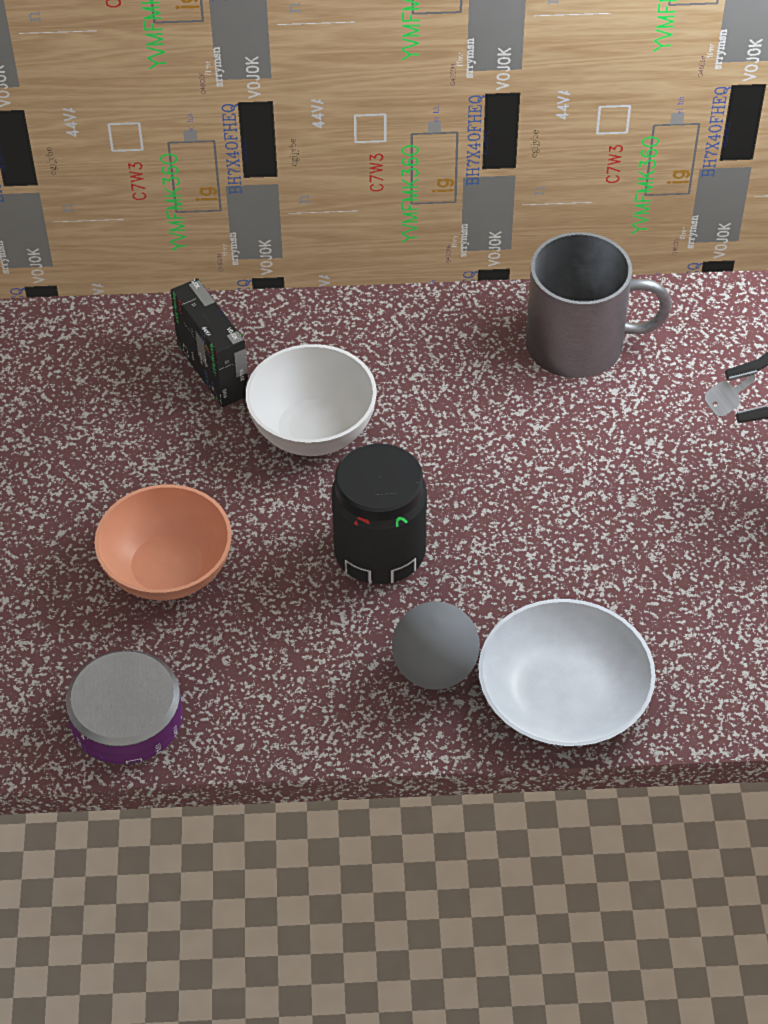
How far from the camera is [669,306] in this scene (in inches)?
69.00

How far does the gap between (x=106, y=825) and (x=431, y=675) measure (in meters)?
1.08

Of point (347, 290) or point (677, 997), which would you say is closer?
point (347, 290)

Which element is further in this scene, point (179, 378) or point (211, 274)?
point (211, 274)

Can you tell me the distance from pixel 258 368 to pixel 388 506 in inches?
8.78

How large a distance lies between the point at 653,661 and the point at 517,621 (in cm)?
11.0

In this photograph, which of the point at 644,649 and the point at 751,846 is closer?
the point at 644,649

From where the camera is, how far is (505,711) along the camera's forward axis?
154.7 cm

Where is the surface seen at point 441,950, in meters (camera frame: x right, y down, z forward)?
(0.067, 0.513, 2.407)

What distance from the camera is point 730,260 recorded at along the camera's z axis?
7.089 feet

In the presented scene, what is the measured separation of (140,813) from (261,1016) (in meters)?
0.31

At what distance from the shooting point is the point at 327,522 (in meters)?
1.68

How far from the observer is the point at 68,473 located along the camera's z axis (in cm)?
171.4

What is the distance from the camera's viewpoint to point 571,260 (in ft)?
5.84

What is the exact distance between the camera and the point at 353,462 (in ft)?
5.23

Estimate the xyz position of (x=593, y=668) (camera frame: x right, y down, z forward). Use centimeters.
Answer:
(16.1, 12.1, 158.5)

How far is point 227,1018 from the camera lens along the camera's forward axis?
2356 mm

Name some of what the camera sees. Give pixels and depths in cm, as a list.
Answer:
- bowl (566, 672): 158.3 cm
- mug (583, 325): 172.5 cm
